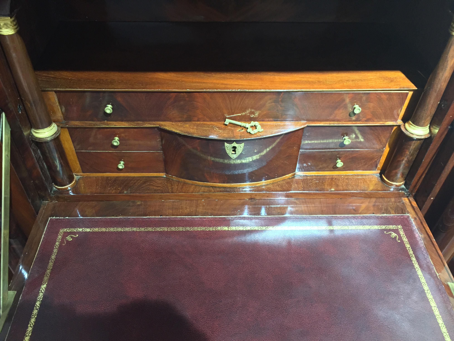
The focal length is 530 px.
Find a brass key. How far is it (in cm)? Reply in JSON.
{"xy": [246, 125], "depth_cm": 106.3}
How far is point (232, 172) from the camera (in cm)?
113.5
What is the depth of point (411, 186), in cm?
115.8
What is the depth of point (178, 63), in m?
1.063
